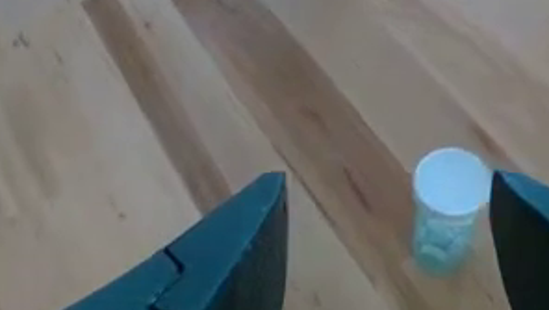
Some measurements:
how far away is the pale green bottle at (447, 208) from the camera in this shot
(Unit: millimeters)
Estimated at 200 millimeters.

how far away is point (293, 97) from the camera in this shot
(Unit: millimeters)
Estimated at 305 millimeters.

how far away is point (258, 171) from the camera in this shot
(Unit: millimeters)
Estimated at 286 millimeters.

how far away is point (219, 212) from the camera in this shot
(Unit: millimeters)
Estimated at 88 millimeters.

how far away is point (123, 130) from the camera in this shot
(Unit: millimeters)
Estimated at 308 millimeters.

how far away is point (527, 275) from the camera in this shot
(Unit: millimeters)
Estimated at 89 millimeters.

